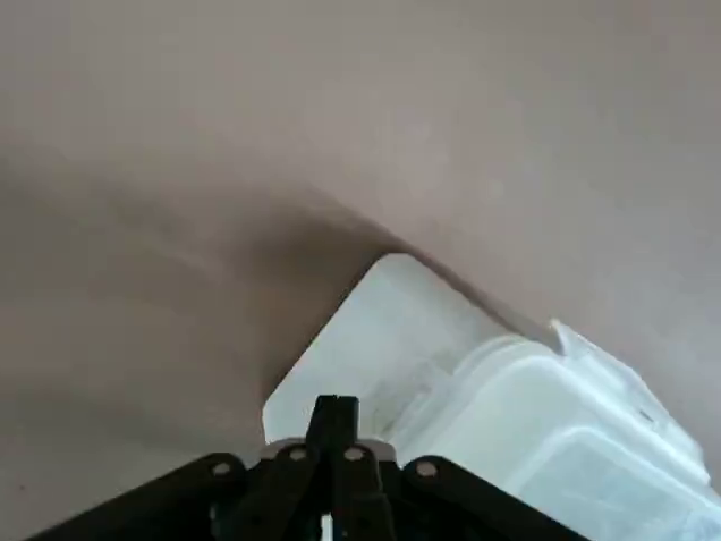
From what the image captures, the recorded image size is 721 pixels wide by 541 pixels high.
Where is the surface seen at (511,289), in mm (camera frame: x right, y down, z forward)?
(99, 13, 288)

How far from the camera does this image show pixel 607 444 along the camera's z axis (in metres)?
0.162

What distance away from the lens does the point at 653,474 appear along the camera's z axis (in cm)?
18.4

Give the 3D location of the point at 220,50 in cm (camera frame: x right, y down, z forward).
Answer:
(-5.7, -8.9, 17.8)

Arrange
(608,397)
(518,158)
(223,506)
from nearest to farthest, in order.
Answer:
(223,506), (608,397), (518,158)

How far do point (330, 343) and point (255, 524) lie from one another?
15.6 centimetres

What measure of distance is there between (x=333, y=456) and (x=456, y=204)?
0.557ft

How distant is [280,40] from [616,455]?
21.4 centimetres

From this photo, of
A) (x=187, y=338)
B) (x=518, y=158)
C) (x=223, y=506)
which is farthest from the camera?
(x=518, y=158)

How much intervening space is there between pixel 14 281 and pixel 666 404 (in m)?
0.519

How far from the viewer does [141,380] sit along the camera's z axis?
228mm

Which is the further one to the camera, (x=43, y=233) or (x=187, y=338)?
(x=187, y=338)

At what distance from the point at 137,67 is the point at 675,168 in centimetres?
32.1

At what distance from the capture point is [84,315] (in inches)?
8.05

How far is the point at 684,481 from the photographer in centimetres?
19.9

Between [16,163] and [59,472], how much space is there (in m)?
0.166

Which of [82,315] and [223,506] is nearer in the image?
[223,506]

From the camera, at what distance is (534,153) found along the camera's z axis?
0.819 feet

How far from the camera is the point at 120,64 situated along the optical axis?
16.9cm

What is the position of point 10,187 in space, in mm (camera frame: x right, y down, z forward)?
(-139, -33, 174)

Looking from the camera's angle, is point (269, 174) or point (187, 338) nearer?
point (269, 174)

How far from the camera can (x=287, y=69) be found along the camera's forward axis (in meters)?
0.190

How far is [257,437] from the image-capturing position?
0.270 meters
